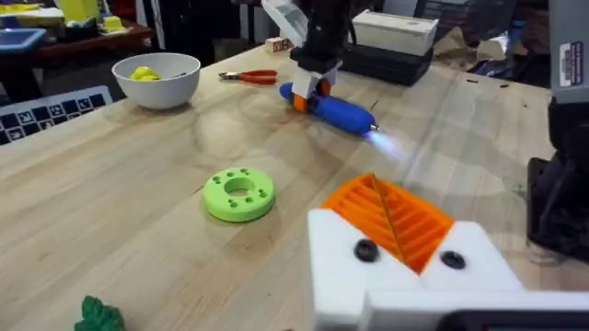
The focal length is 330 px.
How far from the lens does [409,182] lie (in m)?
0.475

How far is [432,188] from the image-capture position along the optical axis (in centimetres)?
46.5

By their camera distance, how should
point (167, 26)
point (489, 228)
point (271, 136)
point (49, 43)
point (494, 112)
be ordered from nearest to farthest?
point (489, 228) → point (271, 136) → point (494, 112) → point (49, 43) → point (167, 26)

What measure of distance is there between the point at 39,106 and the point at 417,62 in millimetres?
1395

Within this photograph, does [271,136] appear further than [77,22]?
No

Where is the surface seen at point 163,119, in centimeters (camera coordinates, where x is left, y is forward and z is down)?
(23.0, 60.1, -8.9)

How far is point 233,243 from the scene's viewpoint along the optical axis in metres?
0.371

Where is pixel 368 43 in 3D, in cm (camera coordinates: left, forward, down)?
(-18.6, 81.6, -30.5)

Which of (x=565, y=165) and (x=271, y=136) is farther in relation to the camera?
(x=271, y=136)

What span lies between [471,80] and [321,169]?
56.3 centimetres

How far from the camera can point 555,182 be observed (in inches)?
15.34

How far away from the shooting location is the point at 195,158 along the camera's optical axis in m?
0.502

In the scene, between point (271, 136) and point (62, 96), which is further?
point (62, 96)

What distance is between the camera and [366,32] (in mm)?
805

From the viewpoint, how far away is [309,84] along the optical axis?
1.879 feet

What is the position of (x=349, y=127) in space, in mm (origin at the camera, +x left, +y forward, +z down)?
(-98, 571, -71)

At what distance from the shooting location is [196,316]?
0.301m

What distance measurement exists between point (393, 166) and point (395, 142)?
0.074 m

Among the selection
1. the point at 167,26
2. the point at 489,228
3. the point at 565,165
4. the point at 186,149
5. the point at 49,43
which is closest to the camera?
the point at 565,165

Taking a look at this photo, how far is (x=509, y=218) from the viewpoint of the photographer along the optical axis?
0.423 m

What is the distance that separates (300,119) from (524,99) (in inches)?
20.17

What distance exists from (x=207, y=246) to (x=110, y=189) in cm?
17.1

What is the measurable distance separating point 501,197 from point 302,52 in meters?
0.363
